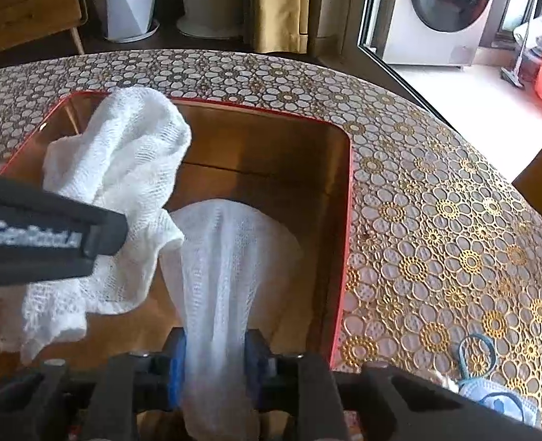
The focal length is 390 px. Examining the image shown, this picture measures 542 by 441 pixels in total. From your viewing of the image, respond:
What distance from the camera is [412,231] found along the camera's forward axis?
254 mm

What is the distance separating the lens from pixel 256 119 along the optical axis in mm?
222

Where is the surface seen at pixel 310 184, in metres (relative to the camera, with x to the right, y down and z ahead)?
(0.025, -0.023, 0.246)

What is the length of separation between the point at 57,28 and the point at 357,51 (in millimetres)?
1091

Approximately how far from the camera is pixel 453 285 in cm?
23.0

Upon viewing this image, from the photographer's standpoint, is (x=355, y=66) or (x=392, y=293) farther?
(x=355, y=66)

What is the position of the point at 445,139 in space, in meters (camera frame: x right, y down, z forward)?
(0.161, -0.075, 0.326)

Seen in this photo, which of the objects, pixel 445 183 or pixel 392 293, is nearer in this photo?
pixel 392 293

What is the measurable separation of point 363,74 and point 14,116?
1.162 metres

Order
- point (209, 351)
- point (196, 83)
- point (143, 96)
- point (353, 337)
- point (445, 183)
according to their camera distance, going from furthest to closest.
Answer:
point (196, 83), point (445, 183), point (353, 337), point (143, 96), point (209, 351)

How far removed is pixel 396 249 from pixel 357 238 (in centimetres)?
2.7

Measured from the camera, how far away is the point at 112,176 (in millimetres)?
140

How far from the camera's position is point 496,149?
1258 mm

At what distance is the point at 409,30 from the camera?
1.338 metres

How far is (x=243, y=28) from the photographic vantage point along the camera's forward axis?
138.1 cm

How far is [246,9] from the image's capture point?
1.282m

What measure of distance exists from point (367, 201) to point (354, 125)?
0.088 meters

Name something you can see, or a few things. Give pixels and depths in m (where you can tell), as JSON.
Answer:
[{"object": "fine mesh cloth", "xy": [224, 256]}, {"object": "red box", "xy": [344, 225], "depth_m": 0.174}]
